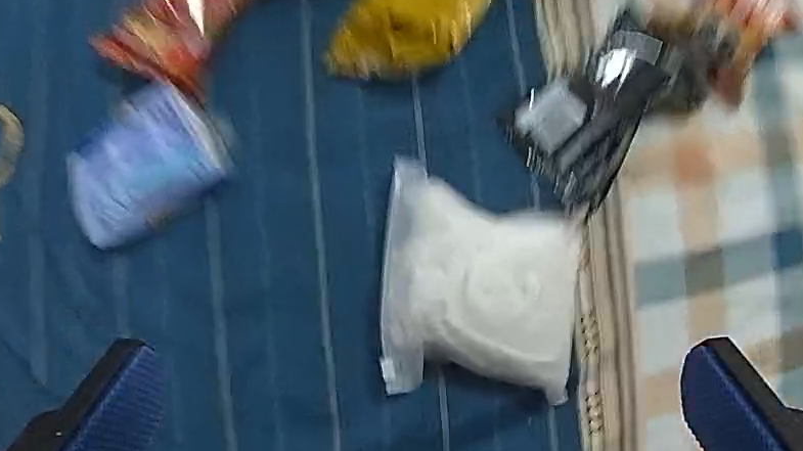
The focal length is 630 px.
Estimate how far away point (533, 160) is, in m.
0.364
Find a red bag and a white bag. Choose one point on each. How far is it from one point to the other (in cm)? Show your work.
Red bag: at (180, 8), depth ≈ 35.4 cm
White bag: at (479, 294), depth ≈ 33.6 cm
Offset across the image ≈ 24.2 cm
Depth offset = 35.4 − 33.6 = 1.8 cm
Total distance = √(offset across the image² + depth offset²) = √(24.2² + 1.8²) = 24.3 cm
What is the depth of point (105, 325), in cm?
34.3
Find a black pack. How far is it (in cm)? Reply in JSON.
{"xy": [585, 109], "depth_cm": 36.8}
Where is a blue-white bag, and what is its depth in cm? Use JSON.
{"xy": [148, 165], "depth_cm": 34.5}
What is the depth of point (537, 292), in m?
0.341
